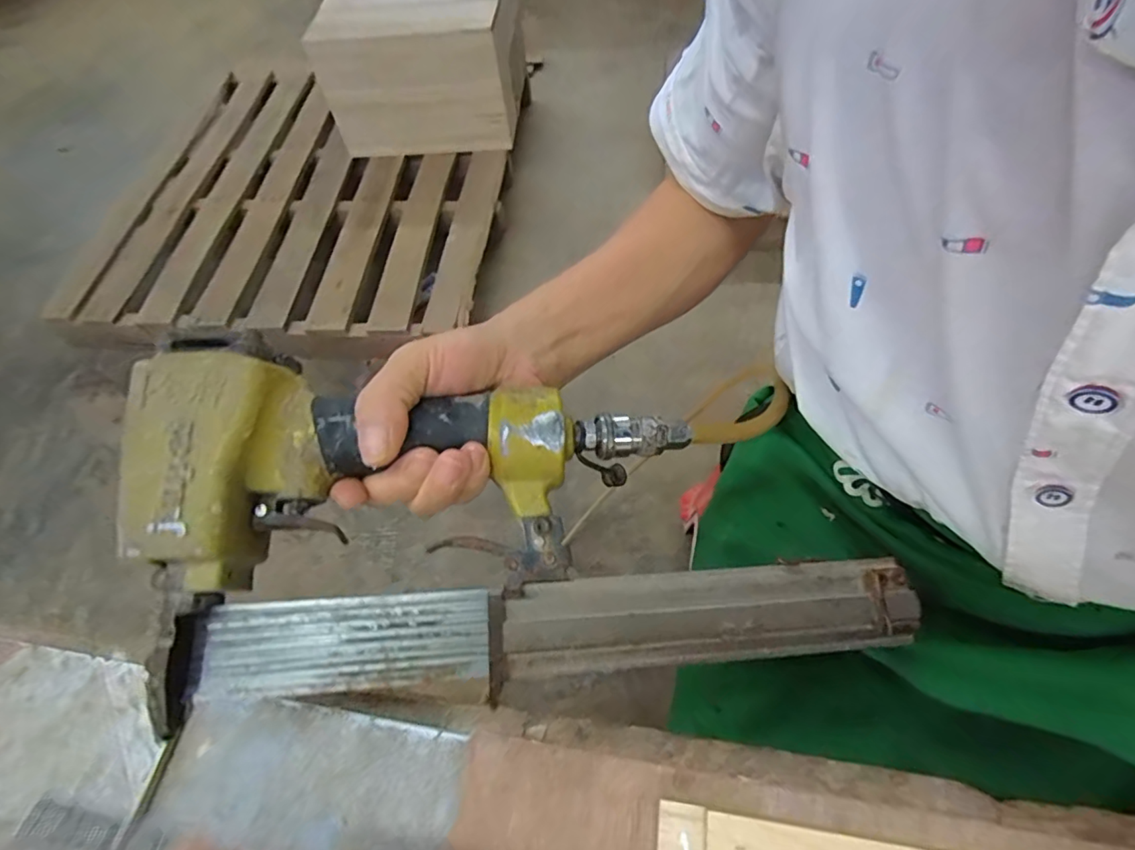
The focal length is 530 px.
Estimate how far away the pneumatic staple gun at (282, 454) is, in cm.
24.3
